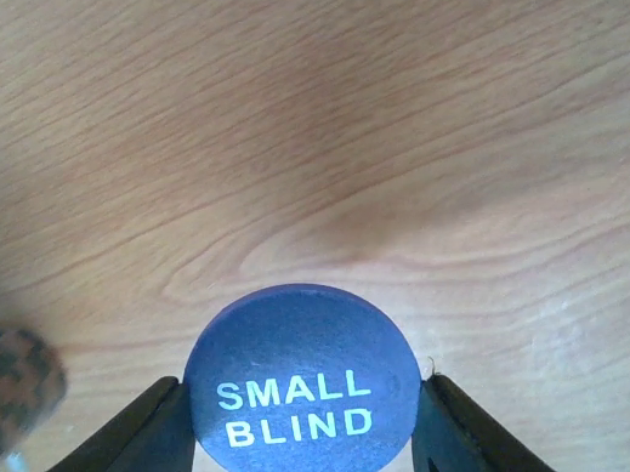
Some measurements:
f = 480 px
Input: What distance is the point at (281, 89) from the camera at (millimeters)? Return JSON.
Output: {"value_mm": 118}
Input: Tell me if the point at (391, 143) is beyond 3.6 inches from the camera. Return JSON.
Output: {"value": true}
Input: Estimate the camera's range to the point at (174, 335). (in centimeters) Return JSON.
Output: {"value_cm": 14.8}
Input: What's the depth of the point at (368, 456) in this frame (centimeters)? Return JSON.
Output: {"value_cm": 9.5}
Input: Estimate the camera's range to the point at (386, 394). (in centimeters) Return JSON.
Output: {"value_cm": 9.1}
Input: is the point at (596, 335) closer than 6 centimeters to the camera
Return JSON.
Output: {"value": false}
